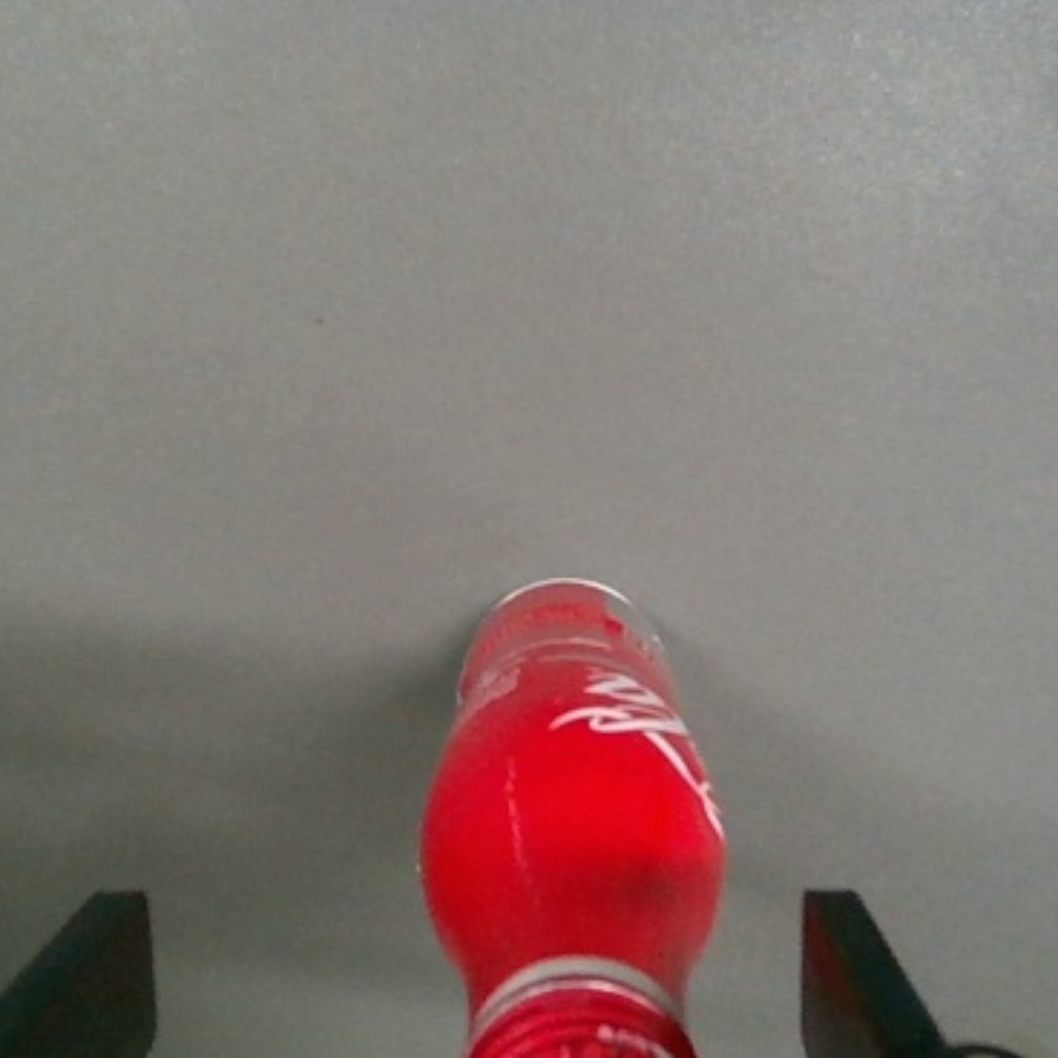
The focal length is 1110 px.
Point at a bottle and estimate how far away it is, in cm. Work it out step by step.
Location: (576, 849)
Edges: (426, 901), (720, 901)
Apparent span = 720 - 426 = 294 px
True span ≈ 4.4 cm
Depth = focal length * true span / apparent span = 1110 * 4.4 / 294 = 16.6 cm
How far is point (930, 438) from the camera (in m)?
0.28
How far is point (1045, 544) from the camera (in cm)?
29.0
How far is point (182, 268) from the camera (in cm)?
27.3
